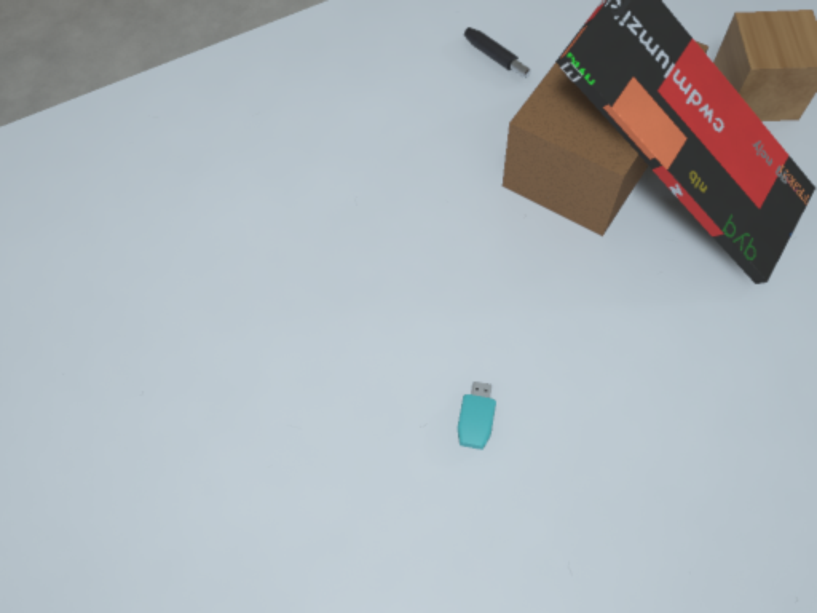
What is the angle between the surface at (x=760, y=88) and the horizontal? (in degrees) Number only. 90
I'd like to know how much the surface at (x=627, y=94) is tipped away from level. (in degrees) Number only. 34
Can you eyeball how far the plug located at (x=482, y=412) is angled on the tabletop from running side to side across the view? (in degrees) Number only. 78
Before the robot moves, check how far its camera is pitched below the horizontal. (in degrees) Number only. 63
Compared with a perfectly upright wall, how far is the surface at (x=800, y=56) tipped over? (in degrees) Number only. 90
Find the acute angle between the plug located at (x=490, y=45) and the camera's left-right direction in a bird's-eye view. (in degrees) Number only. 46
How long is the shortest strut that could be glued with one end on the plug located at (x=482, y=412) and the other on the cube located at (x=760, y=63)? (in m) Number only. 0.18
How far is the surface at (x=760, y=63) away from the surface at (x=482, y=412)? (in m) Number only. 0.21
